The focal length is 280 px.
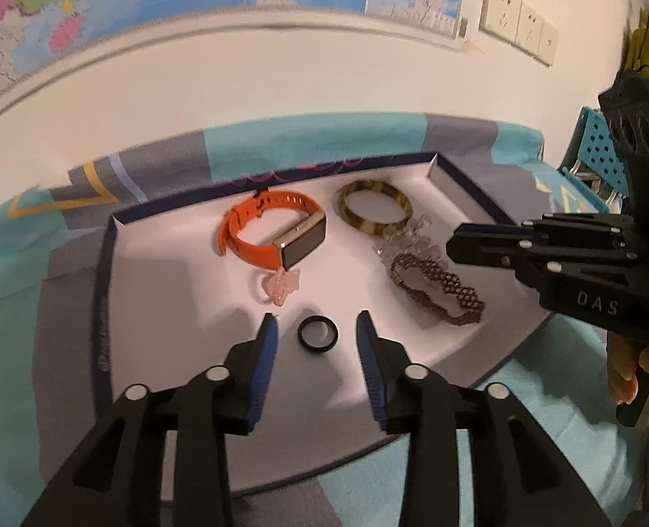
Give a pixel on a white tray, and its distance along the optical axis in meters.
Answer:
[168, 283], 0.162 meters

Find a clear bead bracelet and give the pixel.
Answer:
[410, 237]

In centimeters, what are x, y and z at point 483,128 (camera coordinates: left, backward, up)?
(-24.5, -34.0, 20.2)

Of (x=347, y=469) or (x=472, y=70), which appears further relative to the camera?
(x=472, y=70)

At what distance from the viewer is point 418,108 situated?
296mm

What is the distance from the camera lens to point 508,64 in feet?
0.92

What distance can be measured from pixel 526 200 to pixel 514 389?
0.807 feet

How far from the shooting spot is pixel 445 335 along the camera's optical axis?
0.524ft

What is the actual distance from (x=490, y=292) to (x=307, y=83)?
245mm

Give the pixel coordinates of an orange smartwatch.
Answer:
(275, 237)

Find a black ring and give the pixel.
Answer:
(317, 335)

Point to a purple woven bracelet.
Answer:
(439, 284)

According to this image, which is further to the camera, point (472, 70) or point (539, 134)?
point (539, 134)

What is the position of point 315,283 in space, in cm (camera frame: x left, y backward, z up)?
(0.5, -17.5, -1.3)

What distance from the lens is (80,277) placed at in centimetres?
15.3

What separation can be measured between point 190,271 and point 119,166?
13.3 cm

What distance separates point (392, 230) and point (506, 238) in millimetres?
85

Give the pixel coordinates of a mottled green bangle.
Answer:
(375,205)

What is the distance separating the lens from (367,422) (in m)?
0.12

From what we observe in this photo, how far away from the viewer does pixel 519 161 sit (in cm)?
41.2

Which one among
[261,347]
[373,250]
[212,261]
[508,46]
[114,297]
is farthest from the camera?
[508,46]

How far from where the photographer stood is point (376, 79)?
0.824 ft

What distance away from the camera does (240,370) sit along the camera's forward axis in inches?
3.26
